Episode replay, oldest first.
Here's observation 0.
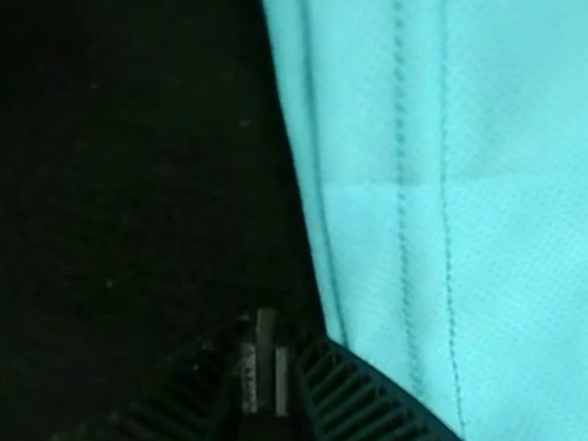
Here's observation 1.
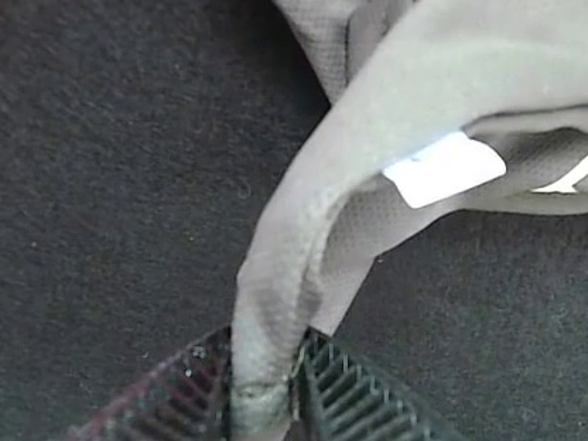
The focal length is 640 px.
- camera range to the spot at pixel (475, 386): 0.200 m
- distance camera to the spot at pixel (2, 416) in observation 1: 0.216 m
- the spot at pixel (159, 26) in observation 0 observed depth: 0.128 m
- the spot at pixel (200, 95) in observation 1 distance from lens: 0.173 m
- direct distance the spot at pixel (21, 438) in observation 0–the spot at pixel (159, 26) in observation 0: 0.104 m
